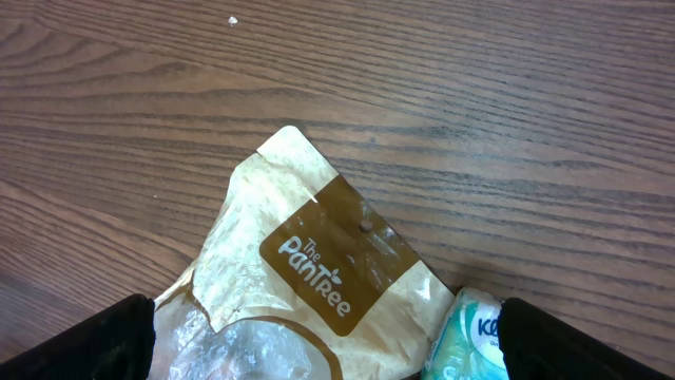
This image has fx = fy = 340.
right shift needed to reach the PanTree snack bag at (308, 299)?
No
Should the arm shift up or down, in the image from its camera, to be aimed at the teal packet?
down
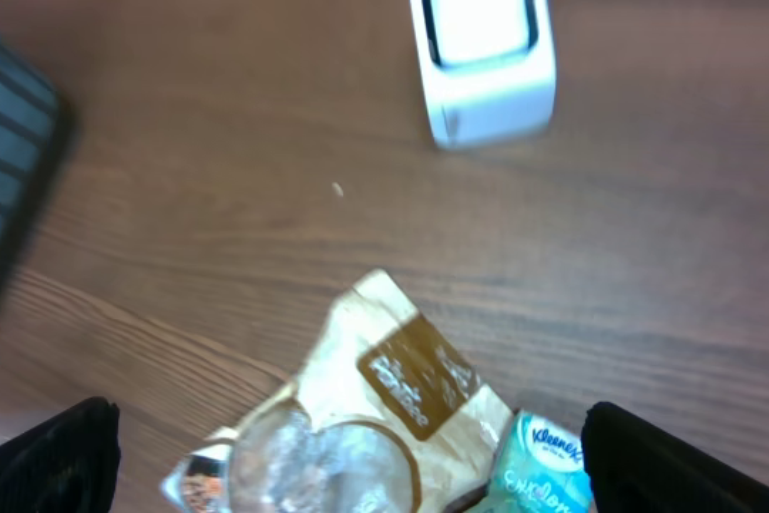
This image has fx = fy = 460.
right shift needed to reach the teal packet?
Yes
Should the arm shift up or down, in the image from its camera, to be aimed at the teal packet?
down
